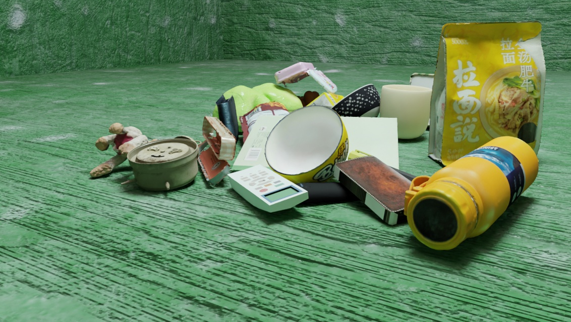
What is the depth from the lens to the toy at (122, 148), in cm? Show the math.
Opposite edges: (90, 175), (142, 133)
Physical size across the view ≈ 10.3 cm
Size in the image = √((142 − 90)² + (175 − 133)²) = 67 px
Focal length ≈ 460 px
Depth = focal length × physical size ÷ size in the image = 460 × 10.3 ÷ 67 = 70.7 cm
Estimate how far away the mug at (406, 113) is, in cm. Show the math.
Opposite edges: (406, 85), (406, 139)
Physical size across the view ≈ 10.7 cm
Size in the image = 139 − 85 = 54 px
Depth = focal length × physical size ÷ size in the image = 460 × 10.7 ÷ 54 = 91.1 cm
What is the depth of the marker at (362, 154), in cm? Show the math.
Opposite edges: (349, 153), (415, 176)
Physical size across the view ≈ 9.9 cm
Size in the image = √((415 − 349)² + (176 − 153)²) = 70 px
Depth = focal length × physical size ÷ size in the image = 460 × 9.9 ÷ 70 = 65.1 cm
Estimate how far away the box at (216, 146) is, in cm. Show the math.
Opposite edges: (221, 122), (210, 185)
Physical size across the view ≈ 9.7 cm
Size in the image = √((221 − 210)² + (185 − 122)²) = 64 px
Depth = focal length × physical size ÷ size in the image = 460 × 9.7 ÷ 64 = 69.7 cm
